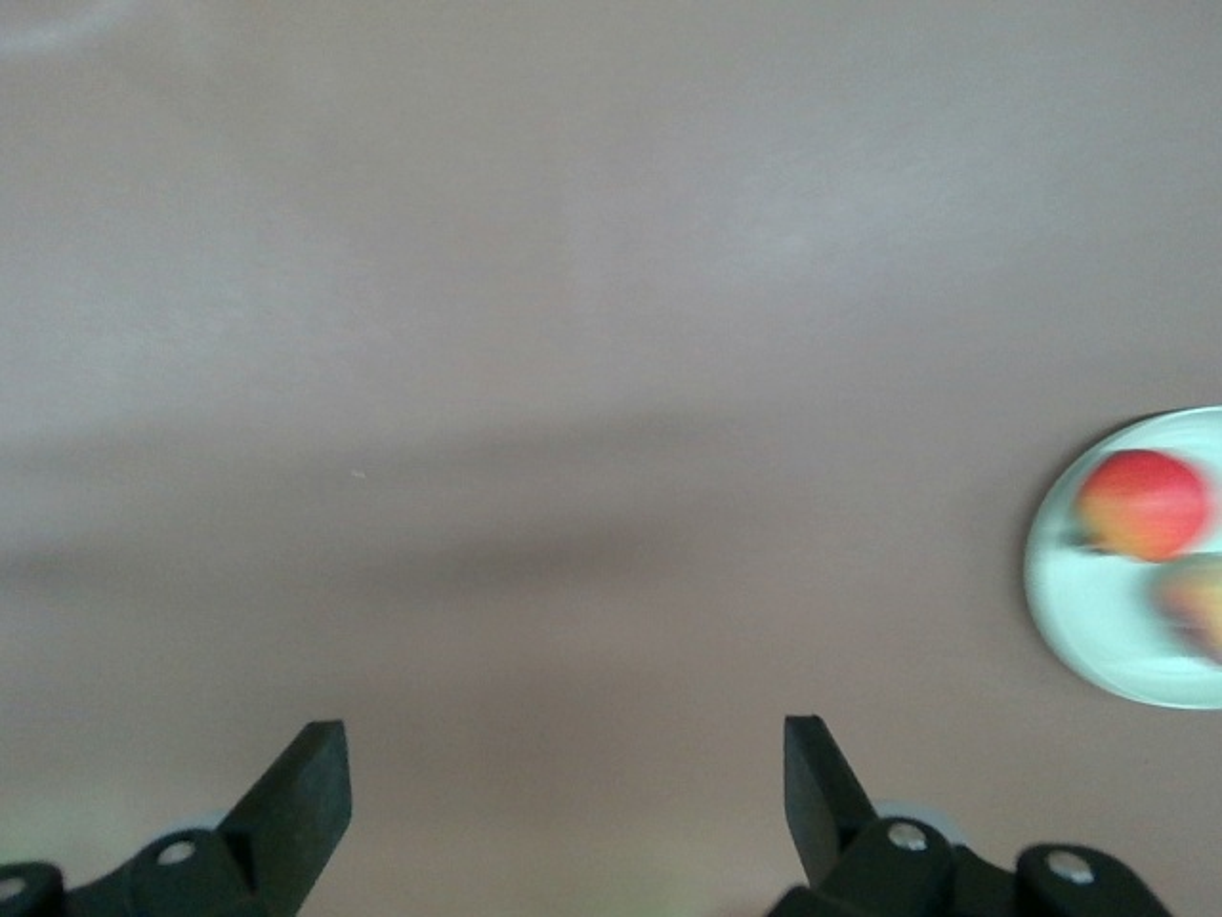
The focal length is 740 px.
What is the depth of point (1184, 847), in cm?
58.6
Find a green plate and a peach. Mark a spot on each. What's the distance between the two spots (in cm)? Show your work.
Green plate: pixel (1089, 597), depth ≈ 55.1 cm
Peach: pixel (1142, 505), depth ≈ 48.9 cm
Difference across the image ≈ 7.3 cm
Depth difference = 55.1 − 48.9 = 6.2 cm
Straight-line distance = √(difference across the image² + depth difference²) = √(7.3² + 6.2²) = 9.6 cm
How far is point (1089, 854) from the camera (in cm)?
9.5
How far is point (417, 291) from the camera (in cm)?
58.3
